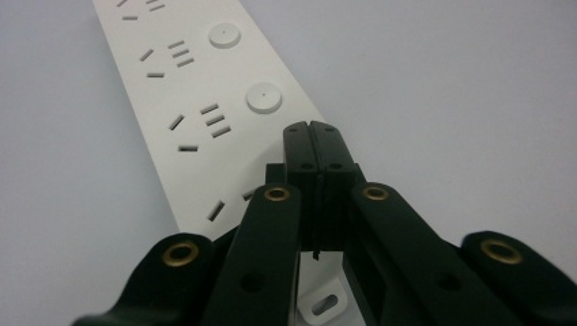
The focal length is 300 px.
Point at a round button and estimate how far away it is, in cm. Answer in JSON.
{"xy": [225, 33], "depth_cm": 14.1}
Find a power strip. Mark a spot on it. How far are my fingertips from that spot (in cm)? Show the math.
Where the fingertips would meet: pixel (301, 150), depth ~ 10.8 cm
Power strip: pixel (217, 95), depth ~ 12.8 cm
Ahead = object depth - fingertip depth = 12.8 - 10.8 = 2.0 cm
Right of the fingertips ~ -3.6 cm
Down from the fingertips ~ -2.5 cm
Straight-line distance = sqrt(ahead**2 + right**2 + down**2) = sqrt(2.0**2 + (-3.6)**2 + (-2.5)**2) = 4.8 cm
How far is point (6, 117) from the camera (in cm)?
16.1
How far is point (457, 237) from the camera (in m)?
0.130
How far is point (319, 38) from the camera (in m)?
0.182
